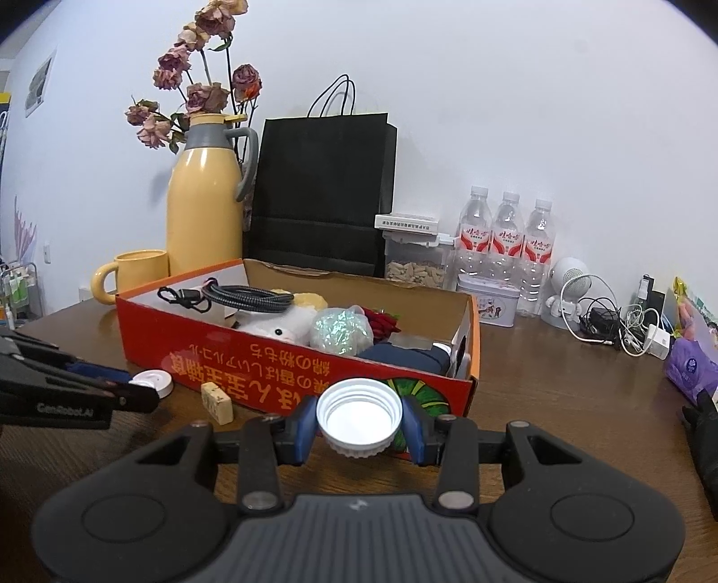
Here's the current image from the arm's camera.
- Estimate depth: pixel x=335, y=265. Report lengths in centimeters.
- around 57.8cm
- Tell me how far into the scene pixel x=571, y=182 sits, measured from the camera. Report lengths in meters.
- around 0.518m
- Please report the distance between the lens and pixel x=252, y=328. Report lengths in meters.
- around 0.285m
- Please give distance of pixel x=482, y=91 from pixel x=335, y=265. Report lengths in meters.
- around 0.461m
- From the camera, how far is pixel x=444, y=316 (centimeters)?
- around 40.1cm
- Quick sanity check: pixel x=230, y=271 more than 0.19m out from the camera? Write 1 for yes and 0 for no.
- 1
